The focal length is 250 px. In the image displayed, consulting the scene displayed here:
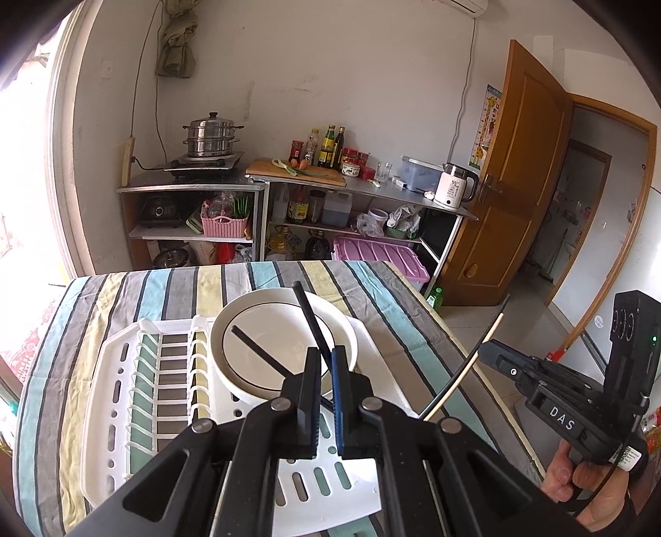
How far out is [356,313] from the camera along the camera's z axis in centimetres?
42.9

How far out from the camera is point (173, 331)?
1.018ft

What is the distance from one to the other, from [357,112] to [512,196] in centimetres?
110.0

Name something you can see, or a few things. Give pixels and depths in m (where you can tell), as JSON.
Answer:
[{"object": "kettle", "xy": [451, 190], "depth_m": 1.109}, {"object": "black chopstick", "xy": [308, 316]}, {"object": "steamer pot", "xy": [210, 136], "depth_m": 0.924}, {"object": "white bowl", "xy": [272, 343], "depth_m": 0.278}, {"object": "striped tablecloth", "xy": [165, 284], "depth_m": 0.386}, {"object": "wooden door", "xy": [507, 174], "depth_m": 1.126}]

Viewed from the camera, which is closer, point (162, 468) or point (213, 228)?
point (162, 468)

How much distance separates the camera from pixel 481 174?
1.162 metres

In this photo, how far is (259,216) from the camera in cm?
108.0

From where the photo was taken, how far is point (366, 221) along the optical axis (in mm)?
1483

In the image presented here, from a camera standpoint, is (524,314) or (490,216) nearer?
(490,216)

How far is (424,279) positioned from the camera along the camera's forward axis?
1344 millimetres

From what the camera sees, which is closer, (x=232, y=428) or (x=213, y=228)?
(x=232, y=428)

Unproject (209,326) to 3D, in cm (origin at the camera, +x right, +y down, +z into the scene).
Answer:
(-16.7, 5.3, 33.1)

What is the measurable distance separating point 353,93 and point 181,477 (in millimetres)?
1607

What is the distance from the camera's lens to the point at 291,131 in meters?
1.233

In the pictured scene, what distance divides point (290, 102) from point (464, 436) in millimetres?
1547

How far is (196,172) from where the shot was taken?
90.9cm

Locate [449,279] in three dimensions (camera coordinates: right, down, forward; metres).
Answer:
(0.824, -0.064, 1.575)

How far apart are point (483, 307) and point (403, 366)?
1.897 metres
